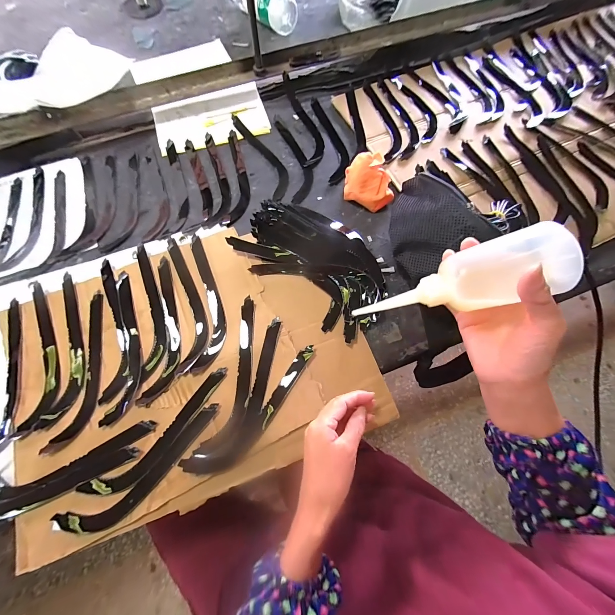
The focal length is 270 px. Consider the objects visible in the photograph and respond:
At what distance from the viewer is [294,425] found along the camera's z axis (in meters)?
0.358

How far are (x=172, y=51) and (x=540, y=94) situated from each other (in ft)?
2.664

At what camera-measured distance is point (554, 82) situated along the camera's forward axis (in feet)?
1.871

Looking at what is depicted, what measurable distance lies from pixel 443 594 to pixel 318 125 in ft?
2.225

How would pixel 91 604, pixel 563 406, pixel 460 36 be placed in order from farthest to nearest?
1. pixel 563 406
2. pixel 91 604
3. pixel 460 36

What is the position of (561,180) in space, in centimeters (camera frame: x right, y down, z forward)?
(44.6, -22.4, 48.0)

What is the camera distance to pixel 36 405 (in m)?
0.368

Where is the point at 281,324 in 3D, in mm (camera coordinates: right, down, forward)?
(-39, 25, 402)

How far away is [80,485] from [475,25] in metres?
1.120

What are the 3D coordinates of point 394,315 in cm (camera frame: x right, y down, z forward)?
(13.2, 1.2, 41.3)

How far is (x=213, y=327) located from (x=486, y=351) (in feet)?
1.112

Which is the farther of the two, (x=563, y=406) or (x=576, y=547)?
(x=563, y=406)

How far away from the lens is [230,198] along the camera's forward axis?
484mm

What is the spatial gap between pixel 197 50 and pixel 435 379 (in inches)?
34.01

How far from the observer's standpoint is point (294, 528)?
26.2cm

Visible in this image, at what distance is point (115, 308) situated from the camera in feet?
1.339

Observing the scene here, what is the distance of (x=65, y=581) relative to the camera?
0.947m

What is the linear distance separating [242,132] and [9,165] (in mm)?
433

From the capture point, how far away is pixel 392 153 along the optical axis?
50.5 centimetres

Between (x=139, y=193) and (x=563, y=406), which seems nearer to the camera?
(x=139, y=193)

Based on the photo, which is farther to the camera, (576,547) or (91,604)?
(91,604)

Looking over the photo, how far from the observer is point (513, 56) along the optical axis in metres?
0.608

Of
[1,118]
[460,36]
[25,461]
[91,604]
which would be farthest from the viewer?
[91,604]
